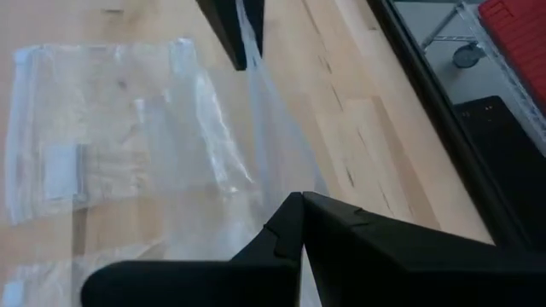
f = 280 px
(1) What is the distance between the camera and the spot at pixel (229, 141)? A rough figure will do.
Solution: Roughly 251 millimeters.
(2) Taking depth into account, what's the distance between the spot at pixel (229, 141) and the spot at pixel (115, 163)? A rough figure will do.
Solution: I'd say 94 millimeters.
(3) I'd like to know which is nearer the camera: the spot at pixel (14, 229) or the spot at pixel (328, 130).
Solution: The nearer one is the spot at pixel (14, 229).
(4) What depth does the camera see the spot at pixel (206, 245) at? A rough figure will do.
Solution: The spot at pixel (206, 245) sits about 211 millimeters away.
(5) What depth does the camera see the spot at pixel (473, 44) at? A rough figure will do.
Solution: The spot at pixel (473, 44) sits about 1392 millimeters away.
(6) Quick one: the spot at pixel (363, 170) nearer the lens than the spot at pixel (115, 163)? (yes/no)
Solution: No.
